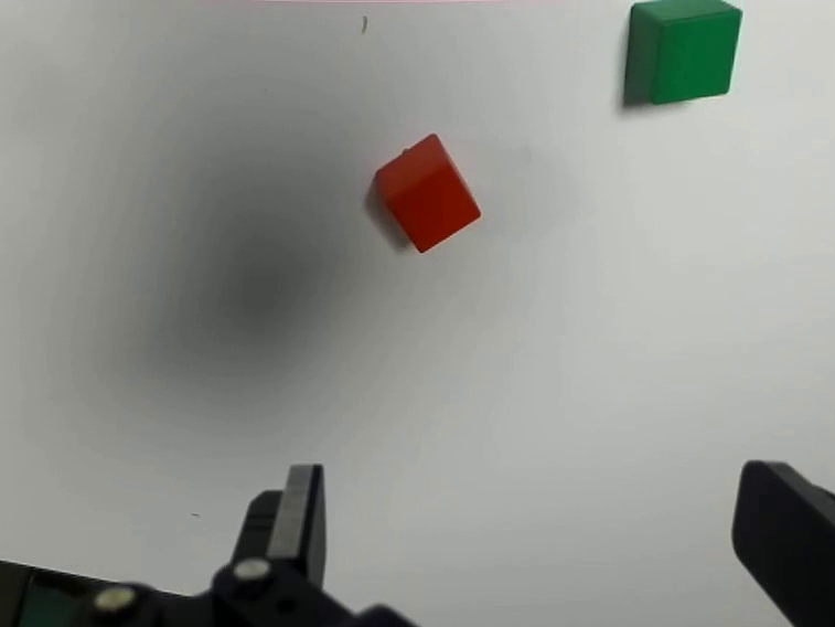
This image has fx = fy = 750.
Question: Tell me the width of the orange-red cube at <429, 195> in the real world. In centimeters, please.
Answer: I'd estimate 5.0 cm.

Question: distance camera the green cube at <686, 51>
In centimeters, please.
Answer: Around 46.2 cm.

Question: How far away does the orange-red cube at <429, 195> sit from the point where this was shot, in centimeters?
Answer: Roughly 50.0 cm.

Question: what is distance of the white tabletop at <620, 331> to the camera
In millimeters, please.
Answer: Somewhere near 649 mm.

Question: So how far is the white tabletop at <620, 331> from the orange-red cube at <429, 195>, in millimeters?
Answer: It comes to 242 mm.

